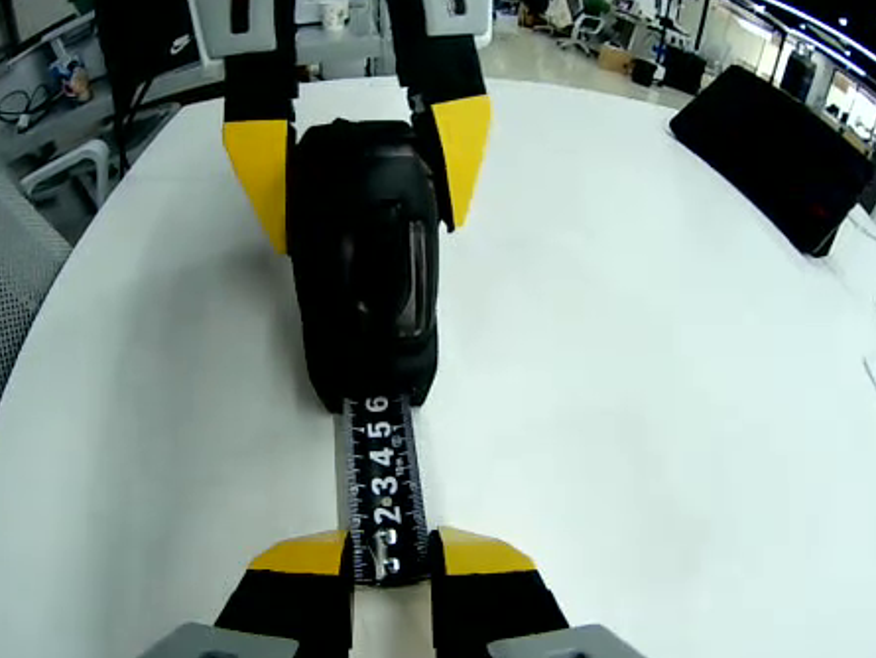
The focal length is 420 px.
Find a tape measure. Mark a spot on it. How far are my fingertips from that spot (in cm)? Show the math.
Where the fingertips would meet: at (393, 527), depth ≈ 12.5 cm
Tape measure: at (384, 477), depth ≈ 12.9 cm
Ahead = object depth − fingertip depth = 12.9 − 12.5 = 0.4 cm
Right of the fingertips ≈ -0.3 cm
Down from the fingertips ≈ -1.7 cm
Straight-line distance = √(ahead² + right² + down²) = √(0.4² + (-0.3)² + (-1.7)²) = 1.8 cm
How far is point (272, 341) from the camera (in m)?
0.175
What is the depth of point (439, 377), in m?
0.162
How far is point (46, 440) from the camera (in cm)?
14.2
